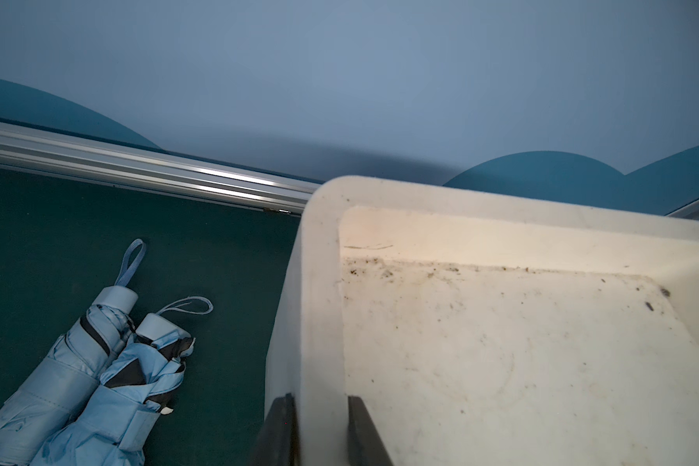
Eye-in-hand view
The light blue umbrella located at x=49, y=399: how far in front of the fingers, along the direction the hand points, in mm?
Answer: 89 millimetres
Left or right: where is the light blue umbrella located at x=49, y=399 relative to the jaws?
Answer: left
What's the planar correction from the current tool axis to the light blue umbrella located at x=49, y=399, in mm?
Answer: left: 237 millimetres / down: 120 millimetres
